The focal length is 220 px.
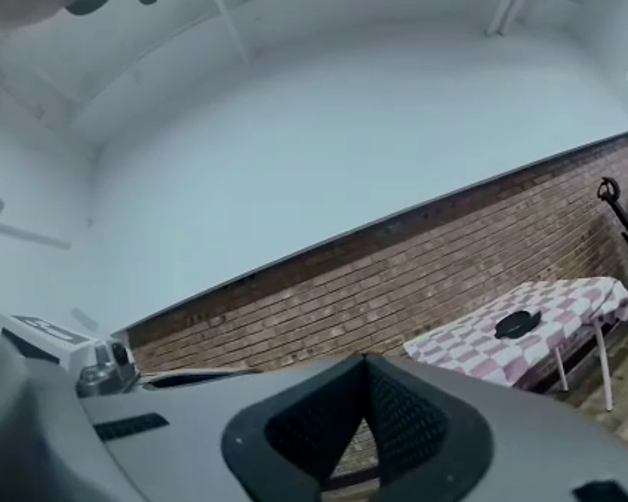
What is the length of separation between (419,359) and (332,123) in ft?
4.43

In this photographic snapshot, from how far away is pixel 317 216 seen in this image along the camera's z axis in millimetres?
1166

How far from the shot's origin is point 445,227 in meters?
1.13

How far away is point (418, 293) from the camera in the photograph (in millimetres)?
1113

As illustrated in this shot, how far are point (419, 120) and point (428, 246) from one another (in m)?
0.78

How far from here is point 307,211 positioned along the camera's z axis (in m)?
1.18

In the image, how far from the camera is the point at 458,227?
1.11 m

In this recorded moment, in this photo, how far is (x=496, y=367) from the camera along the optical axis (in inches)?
18.70

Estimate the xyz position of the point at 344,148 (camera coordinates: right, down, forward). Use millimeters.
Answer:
(154, -579, 1195)

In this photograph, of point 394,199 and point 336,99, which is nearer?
point 394,199

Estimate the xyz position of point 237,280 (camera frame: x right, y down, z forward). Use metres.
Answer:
(-0.459, 0.176, 1.364)

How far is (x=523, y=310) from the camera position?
66.7 cm

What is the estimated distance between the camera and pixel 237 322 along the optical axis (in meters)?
1.33

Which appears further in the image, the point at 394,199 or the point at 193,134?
the point at 193,134

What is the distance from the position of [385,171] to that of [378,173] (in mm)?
45

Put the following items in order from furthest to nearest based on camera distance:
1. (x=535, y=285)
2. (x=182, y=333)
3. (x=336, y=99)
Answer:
(x=182, y=333) > (x=336, y=99) > (x=535, y=285)

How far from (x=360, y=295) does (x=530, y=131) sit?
5.301 feet

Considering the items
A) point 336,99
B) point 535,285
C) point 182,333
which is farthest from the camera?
point 182,333

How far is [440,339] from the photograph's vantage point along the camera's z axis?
2.941 feet

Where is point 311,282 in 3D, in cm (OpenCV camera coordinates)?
(-1.5, 17.3, 126.1)

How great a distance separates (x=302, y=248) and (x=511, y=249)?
123.8 centimetres

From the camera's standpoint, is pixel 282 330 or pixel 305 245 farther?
pixel 282 330

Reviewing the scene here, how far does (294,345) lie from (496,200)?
4.974 ft
